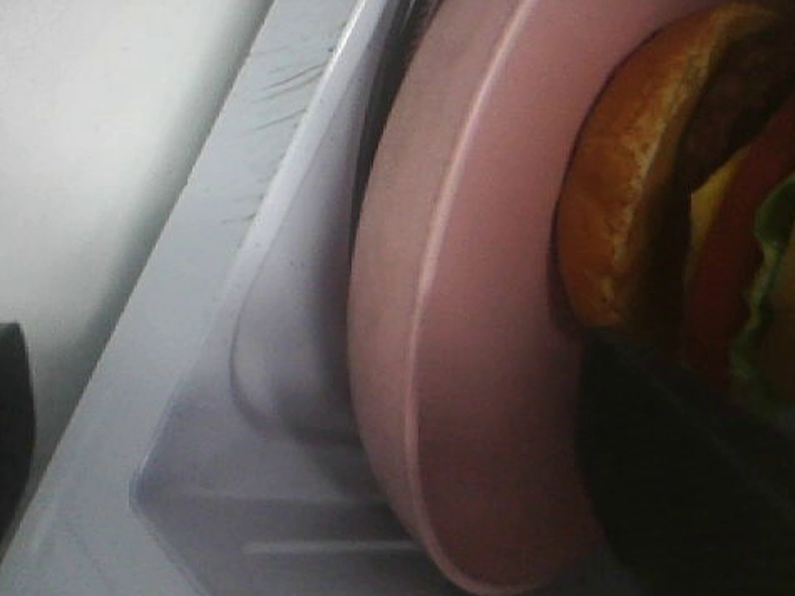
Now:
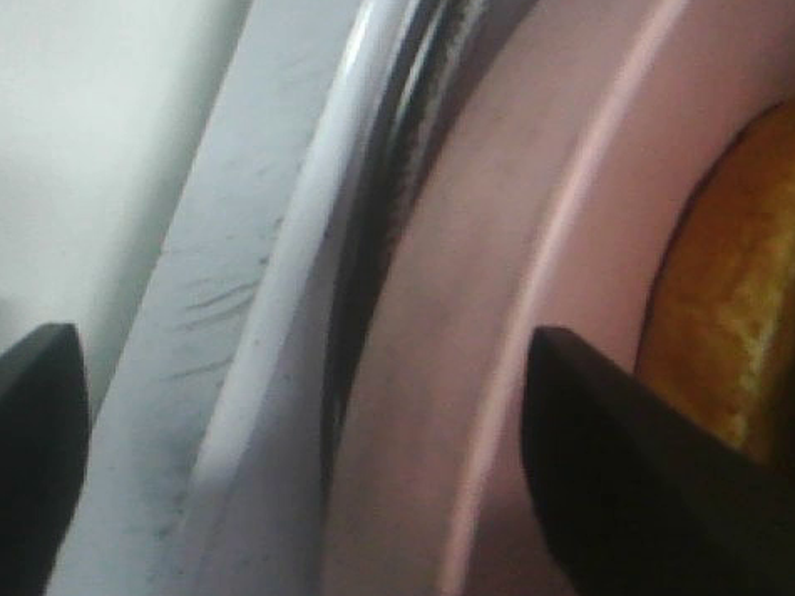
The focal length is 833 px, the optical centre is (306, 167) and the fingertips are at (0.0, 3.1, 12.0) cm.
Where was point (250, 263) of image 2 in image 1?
[320, 53]
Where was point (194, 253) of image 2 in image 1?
[276, 52]
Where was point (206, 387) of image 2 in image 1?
[285, 129]
